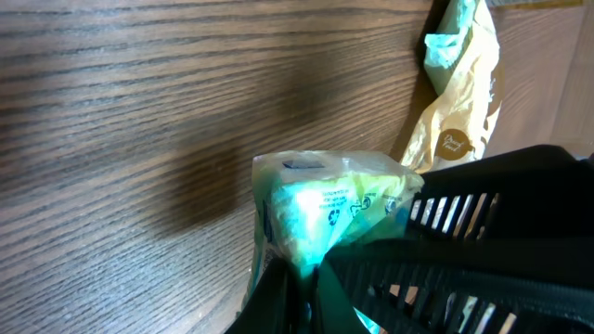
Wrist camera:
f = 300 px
Q1. How far is the spot at (510, 139) away from the spot at (218, 260), in inches? Tell me briefly.
A1. About 20.1 inches apart.

Q2. What's the depth of the spot at (510, 139) in this frame, in inches? Tell me briefly.
A2. I'd estimate 18.9 inches.

Q3. ok so the spot at (306, 155) and the spot at (224, 307), which one is further away from the camera in this shot
Tell me briefly.
A3. It would be the spot at (224, 307).

Q4. What's the depth to the spot at (218, 260), in inches? Tell me briefly.
A4. 5.9 inches from the camera.

